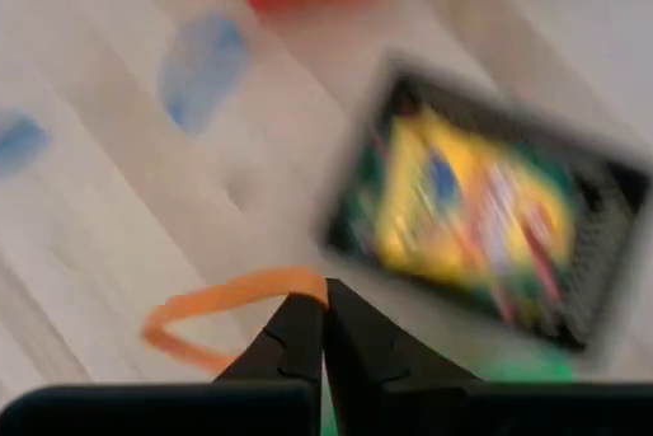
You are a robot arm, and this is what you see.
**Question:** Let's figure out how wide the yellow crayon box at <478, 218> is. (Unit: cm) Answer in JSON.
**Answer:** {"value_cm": 10}

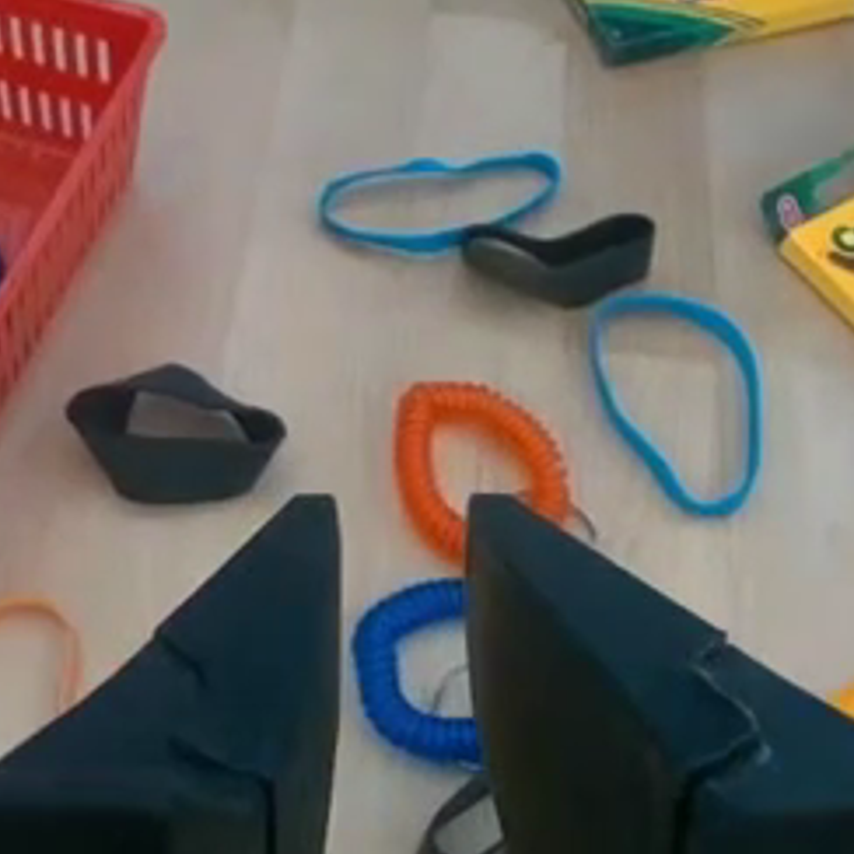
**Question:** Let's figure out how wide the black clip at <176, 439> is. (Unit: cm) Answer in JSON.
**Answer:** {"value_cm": 4}

